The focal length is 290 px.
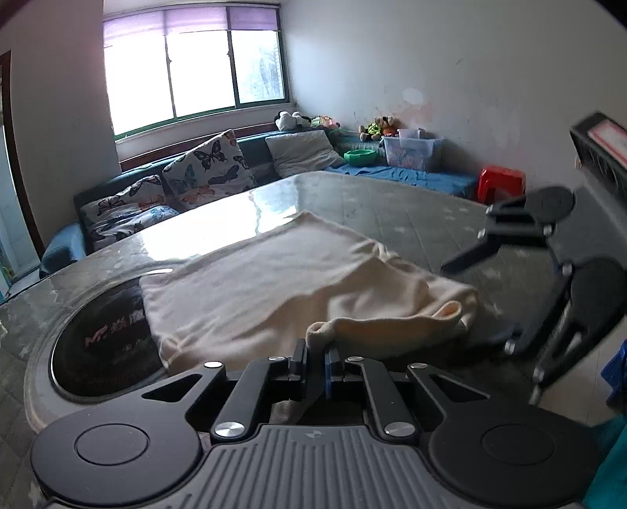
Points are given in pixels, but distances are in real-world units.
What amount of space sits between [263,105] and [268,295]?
3.031 meters

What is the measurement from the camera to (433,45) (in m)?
1.490

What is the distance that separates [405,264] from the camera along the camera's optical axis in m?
0.278

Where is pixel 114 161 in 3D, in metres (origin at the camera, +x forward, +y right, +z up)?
(1.553, -1.404, 0.793)

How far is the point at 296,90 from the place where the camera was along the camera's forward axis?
2740mm

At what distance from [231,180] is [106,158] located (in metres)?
0.956

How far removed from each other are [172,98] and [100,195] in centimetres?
134.3

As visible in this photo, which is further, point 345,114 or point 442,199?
point 345,114

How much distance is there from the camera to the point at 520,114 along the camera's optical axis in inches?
51.56

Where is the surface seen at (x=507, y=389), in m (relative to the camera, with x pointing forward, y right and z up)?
(0.161, 0.136, -0.081)

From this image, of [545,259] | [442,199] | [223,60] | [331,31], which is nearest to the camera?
[545,259]

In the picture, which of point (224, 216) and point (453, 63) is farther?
point (453, 63)

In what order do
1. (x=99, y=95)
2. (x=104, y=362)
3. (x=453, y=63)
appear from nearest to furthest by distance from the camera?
1. (x=104, y=362)
2. (x=99, y=95)
3. (x=453, y=63)

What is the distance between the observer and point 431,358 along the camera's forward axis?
17.7cm

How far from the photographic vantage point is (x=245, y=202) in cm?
59.5

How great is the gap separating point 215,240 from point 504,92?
79.25 inches

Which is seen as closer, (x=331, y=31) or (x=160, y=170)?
(x=160, y=170)

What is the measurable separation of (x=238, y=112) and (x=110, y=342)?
9.527 feet

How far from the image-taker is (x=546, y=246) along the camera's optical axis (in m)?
0.157

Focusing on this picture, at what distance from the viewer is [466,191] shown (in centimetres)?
152.1

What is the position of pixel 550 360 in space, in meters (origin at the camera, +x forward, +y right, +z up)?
(0.108, 0.121, -0.044)

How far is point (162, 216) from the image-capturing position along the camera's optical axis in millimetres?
1521

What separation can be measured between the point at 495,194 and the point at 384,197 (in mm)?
1422
